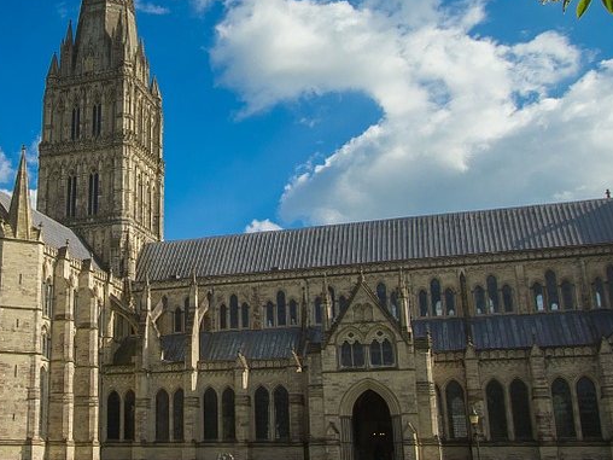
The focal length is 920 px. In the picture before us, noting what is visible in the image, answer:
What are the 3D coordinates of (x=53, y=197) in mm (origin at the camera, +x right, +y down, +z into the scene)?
(-17742, -2301, 62863)

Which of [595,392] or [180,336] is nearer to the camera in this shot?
[595,392]

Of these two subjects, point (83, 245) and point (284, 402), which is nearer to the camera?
point (284, 402)

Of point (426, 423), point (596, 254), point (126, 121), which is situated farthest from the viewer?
point (126, 121)

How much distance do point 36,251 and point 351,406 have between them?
1786 centimetres

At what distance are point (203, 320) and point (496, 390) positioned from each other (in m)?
18.1

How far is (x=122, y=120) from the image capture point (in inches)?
2470

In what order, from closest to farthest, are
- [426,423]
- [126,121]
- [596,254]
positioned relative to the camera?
[426,423] < [596,254] < [126,121]

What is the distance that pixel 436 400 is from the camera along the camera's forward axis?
46.3m

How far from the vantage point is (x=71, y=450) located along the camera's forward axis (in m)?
47.1

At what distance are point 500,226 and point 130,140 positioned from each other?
25108 millimetres

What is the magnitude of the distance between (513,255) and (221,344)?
17.3 m

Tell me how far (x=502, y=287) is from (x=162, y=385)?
1984 cm

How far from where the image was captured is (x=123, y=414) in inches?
1971

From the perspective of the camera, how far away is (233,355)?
52.2m

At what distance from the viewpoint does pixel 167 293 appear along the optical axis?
5718 centimetres

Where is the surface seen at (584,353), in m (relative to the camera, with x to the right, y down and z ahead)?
(13.27, 5.96, 46.90)

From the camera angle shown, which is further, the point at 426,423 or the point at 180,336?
the point at 180,336

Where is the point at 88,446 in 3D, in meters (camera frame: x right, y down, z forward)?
(-11.54, 11.48, 47.71)

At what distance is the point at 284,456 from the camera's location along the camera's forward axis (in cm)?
4736

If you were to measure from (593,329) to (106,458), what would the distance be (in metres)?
26.7

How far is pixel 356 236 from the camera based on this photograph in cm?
5935

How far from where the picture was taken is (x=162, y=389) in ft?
164
